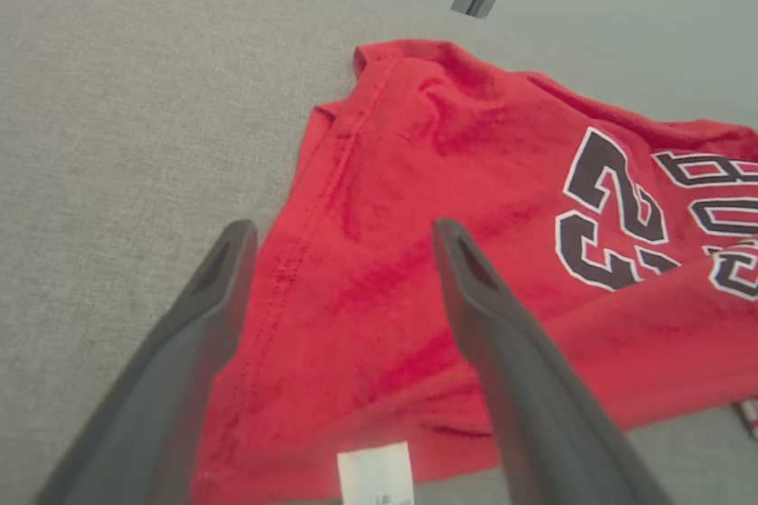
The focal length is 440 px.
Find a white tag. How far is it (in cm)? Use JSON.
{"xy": [376, 473], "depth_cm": 14.9}
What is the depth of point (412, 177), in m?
0.21
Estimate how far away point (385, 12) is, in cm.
37.0
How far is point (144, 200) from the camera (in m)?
0.19
